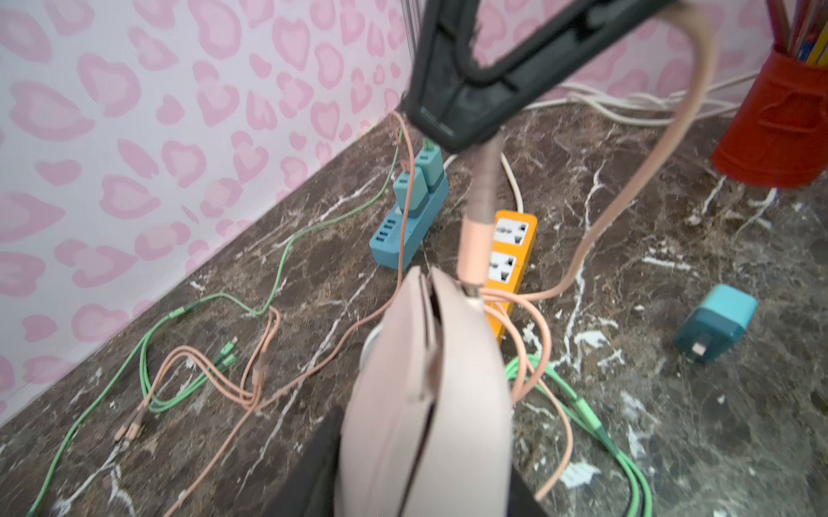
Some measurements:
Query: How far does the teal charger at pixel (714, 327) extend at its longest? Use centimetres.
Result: 6.2 centimetres.
